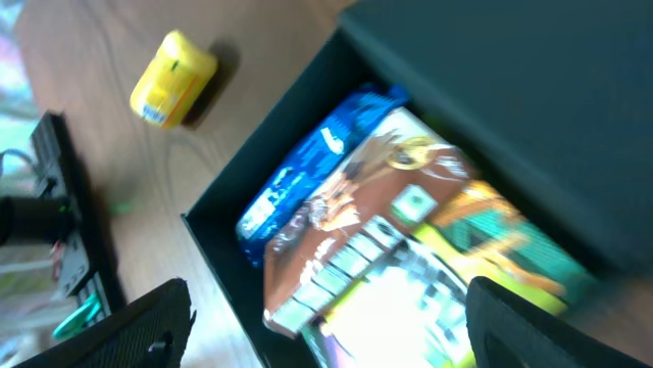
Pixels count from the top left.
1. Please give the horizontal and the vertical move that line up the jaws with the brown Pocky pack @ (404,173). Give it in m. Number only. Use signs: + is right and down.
(+0.043, -0.001)
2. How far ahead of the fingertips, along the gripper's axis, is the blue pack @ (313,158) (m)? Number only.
0.156
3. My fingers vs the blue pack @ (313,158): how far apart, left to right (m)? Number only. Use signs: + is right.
-0.008
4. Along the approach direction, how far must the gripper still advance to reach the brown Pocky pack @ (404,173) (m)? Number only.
0.094
